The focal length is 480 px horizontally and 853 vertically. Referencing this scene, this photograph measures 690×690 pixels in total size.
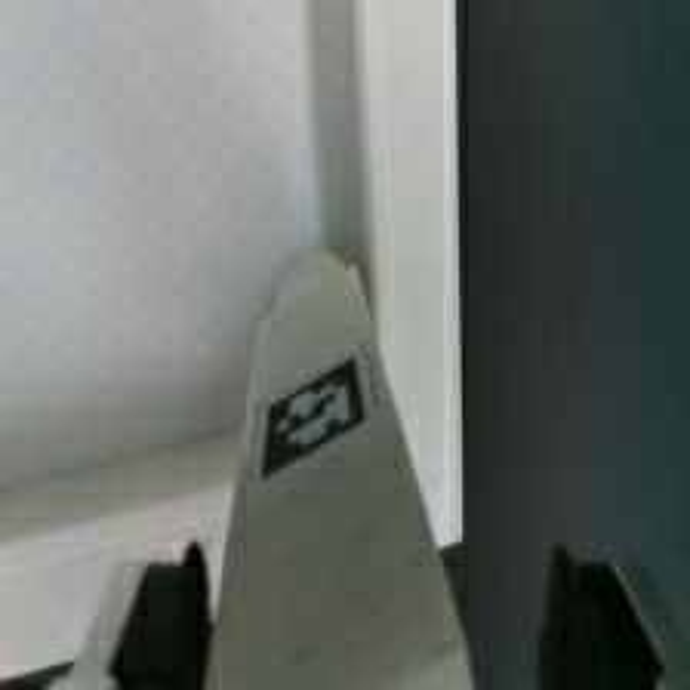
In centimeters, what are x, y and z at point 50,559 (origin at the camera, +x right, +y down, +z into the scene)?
(-9.8, 4.1, 16.0)

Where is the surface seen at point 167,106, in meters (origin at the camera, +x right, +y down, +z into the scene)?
(-0.061, -0.044, 0.164)

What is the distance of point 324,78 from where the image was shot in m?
0.17

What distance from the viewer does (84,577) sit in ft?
0.53

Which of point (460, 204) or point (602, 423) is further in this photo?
point (602, 423)

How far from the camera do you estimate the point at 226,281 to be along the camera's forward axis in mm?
176

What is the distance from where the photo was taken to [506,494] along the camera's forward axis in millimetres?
209

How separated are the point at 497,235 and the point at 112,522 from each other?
0.495 ft

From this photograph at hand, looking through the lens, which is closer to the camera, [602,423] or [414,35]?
[414,35]

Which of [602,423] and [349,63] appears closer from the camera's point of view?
[349,63]

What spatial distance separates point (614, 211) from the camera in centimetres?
19.5

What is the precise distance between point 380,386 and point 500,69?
0.11 metres

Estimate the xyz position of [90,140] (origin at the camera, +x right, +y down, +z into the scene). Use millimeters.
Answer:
(-86, -37, 163)

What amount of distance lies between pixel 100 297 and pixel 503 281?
15.0cm

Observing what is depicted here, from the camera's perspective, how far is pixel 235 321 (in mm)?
179

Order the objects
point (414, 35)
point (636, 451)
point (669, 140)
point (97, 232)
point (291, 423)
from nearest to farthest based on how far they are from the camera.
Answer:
point (291, 423) < point (414, 35) < point (97, 232) < point (669, 140) < point (636, 451)

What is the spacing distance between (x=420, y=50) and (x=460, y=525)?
9.4 centimetres

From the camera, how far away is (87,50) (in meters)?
0.16

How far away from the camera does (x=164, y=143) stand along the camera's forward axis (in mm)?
166

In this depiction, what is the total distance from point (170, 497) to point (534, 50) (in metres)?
0.16

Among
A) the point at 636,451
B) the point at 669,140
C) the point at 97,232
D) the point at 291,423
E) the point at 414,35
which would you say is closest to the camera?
the point at 291,423

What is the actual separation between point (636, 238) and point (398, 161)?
0.11m

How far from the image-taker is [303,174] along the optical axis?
174 mm
